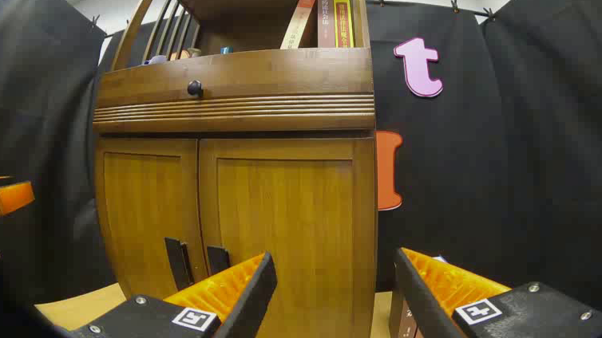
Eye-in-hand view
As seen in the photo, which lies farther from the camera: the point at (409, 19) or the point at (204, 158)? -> The point at (409, 19)
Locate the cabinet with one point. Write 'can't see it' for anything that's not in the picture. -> (235, 192)
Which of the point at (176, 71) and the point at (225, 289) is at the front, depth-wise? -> The point at (225, 289)
